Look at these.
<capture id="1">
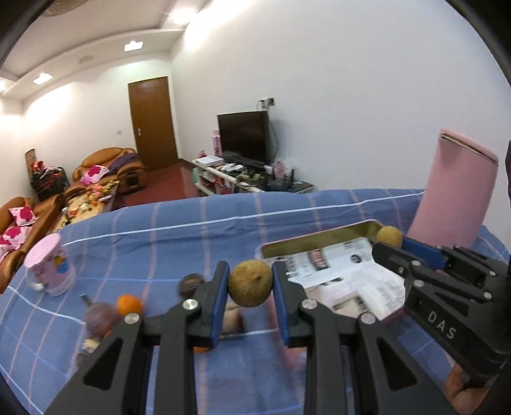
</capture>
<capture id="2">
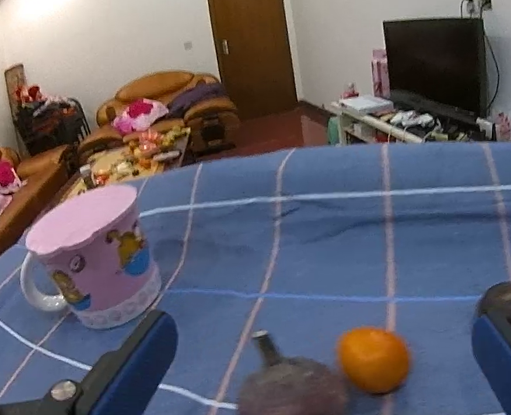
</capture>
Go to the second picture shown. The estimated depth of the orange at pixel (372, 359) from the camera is 15 cm.
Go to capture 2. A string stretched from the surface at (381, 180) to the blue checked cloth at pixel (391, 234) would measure 5 cm.
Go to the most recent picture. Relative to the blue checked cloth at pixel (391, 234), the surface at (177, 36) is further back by 352 cm.
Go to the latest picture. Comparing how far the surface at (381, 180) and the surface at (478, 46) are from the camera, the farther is the surface at (478, 46).
